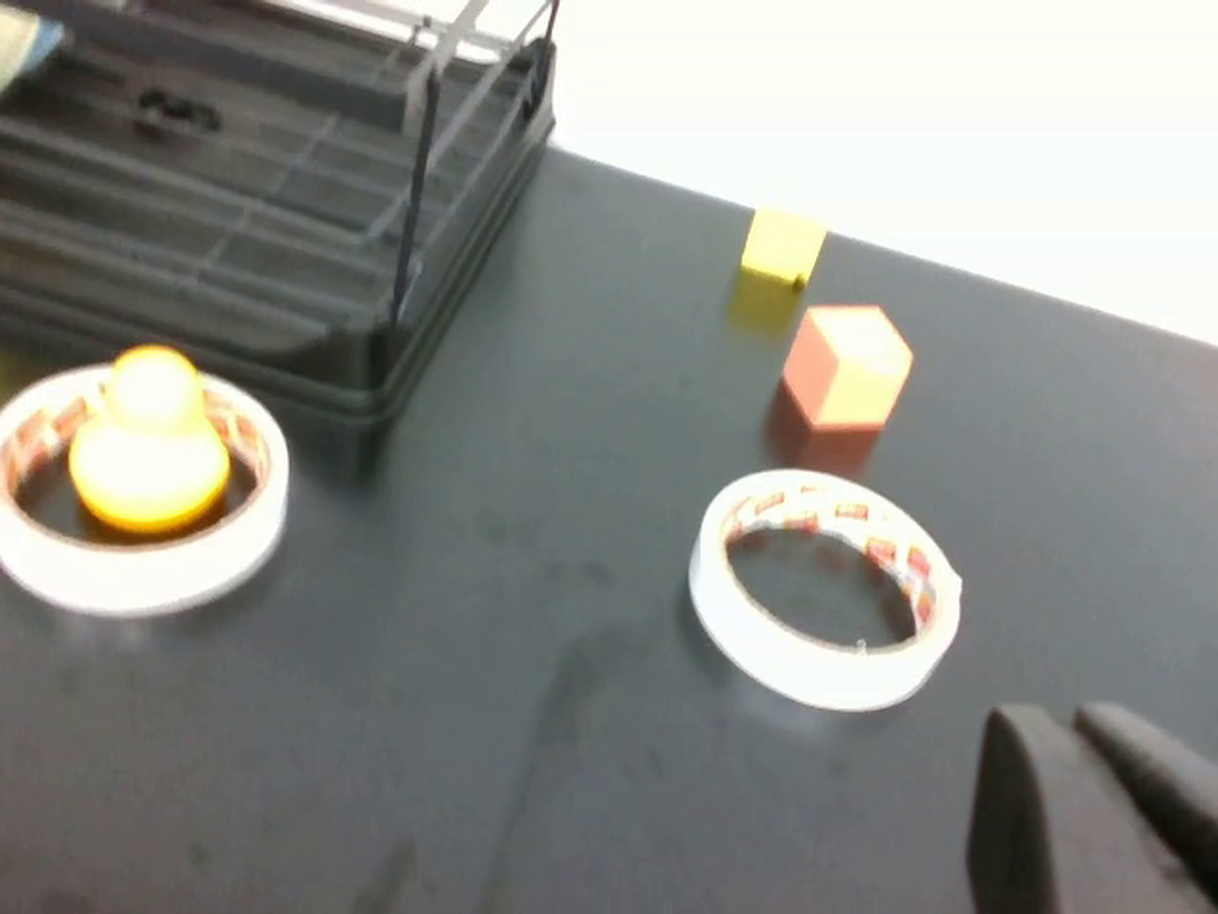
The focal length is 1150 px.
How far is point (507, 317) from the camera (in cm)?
50.2
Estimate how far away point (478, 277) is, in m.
0.518
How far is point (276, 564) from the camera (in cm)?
37.5
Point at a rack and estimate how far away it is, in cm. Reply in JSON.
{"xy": [269, 189], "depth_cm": 50.6}
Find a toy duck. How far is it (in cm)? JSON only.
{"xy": [149, 465], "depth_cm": 36.7}
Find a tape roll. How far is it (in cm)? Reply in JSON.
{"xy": [823, 675], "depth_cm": 37.1}
